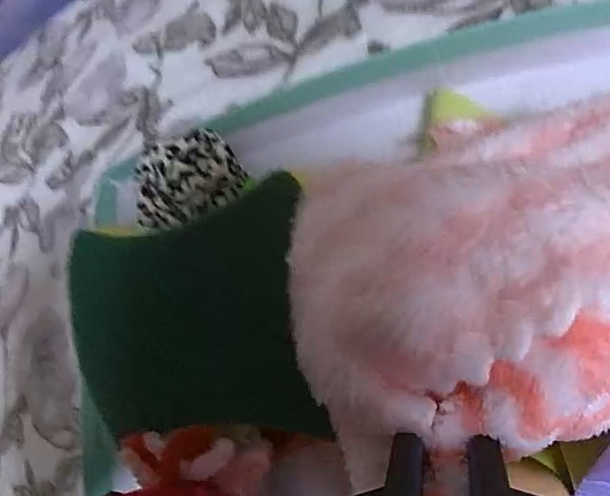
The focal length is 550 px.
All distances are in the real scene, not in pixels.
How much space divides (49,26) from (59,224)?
0.27m

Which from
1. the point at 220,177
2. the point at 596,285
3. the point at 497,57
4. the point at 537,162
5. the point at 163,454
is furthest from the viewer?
the point at 220,177

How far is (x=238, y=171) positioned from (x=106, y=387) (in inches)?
4.08

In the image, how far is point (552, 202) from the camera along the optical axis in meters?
0.10

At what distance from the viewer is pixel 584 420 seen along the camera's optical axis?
99 millimetres

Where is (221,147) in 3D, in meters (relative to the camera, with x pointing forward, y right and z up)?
(0.226, -0.036, 0.042)

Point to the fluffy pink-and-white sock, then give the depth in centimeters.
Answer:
(498, 284), 9.8 centimeters

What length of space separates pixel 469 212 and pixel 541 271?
19 millimetres

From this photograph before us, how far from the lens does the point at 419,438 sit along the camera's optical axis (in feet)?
0.36

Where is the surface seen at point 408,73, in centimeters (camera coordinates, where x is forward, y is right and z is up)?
(20.4, 3.8, 6.9)

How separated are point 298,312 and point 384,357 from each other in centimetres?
2.6

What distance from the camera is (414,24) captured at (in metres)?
0.23

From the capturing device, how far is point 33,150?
1.223 feet

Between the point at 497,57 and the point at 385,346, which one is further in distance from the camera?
the point at 497,57

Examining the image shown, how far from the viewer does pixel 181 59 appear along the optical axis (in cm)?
31.3

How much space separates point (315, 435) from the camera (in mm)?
143

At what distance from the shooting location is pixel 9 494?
0.914 feet

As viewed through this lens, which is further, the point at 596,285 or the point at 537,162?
the point at 537,162
